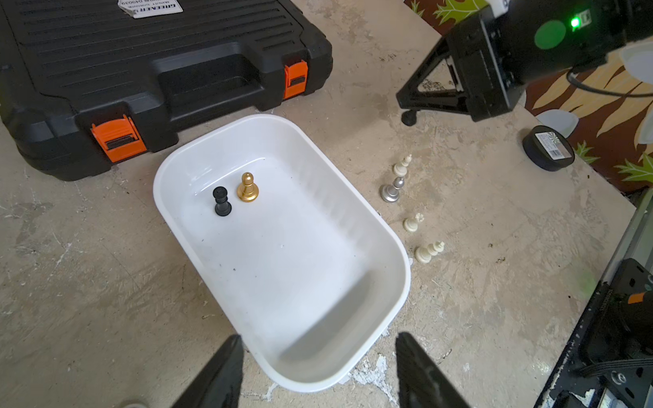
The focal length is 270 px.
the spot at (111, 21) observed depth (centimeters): 30.5
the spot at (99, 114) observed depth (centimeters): 25.4
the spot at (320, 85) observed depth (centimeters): 41.8
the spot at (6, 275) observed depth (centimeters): 24.3
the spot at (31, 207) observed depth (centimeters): 27.2
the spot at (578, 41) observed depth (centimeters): 16.1
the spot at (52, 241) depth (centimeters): 26.3
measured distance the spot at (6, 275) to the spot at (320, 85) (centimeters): 40.6
